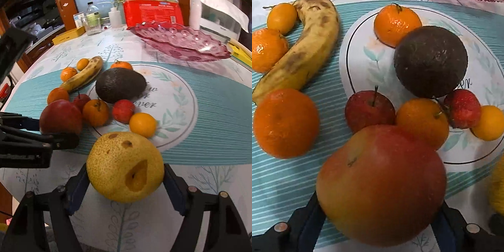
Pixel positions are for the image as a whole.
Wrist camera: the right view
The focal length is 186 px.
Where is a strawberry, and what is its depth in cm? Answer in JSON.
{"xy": [463, 108], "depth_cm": 13.5}
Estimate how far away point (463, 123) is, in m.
0.136
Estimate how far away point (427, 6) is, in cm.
20.3
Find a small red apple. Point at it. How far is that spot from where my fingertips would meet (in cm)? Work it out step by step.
Where the fingertips would meet: at (374, 192), depth ~ 13.1 cm
Small red apple: at (369, 111), depth ~ 12.5 cm
Ahead = object depth - fingertip depth = 12.5 - 13.1 = -0.6 cm
Right of the fingertips ~ -0.3 cm
Down from the fingertips ~ -5.7 cm
Distance = sqrt(ahead**2 + right**2 + down**2) = sqrt((-0.6)**2 + (-0.3)**2 + (-5.7)**2) = 5.7 cm
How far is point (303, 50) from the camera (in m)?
0.125
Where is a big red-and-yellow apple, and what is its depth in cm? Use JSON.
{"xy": [382, 184], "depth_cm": 7.8}
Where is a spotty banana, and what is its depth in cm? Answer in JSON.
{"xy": [305, 50], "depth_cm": 12.5}
